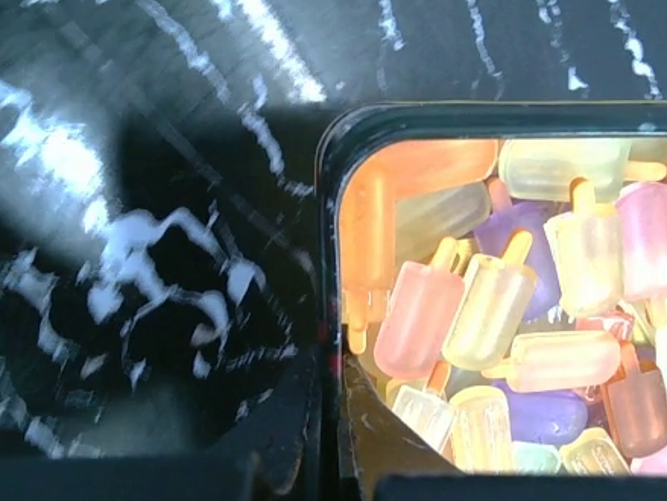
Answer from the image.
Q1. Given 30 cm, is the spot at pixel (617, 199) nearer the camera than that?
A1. yes

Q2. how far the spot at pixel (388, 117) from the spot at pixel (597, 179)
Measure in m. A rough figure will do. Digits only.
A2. 0.05

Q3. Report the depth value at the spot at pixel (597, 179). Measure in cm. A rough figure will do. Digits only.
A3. 13

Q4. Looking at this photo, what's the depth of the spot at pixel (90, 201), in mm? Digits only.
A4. 128

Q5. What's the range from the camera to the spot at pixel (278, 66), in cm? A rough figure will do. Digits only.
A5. 15

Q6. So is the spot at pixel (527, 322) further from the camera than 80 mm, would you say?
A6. yes

